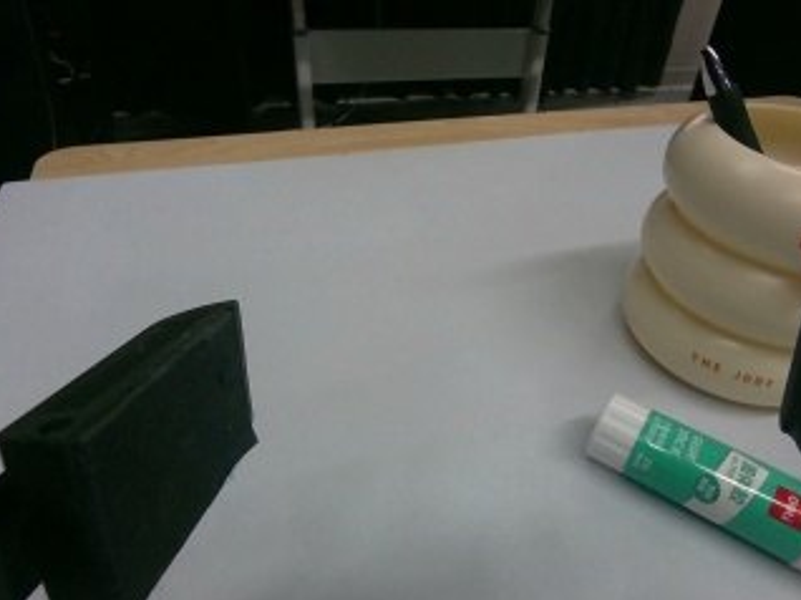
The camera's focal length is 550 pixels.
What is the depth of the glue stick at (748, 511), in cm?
17.6
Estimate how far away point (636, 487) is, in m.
0.194
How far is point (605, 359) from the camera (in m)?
0.244
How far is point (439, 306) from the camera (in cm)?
26.4
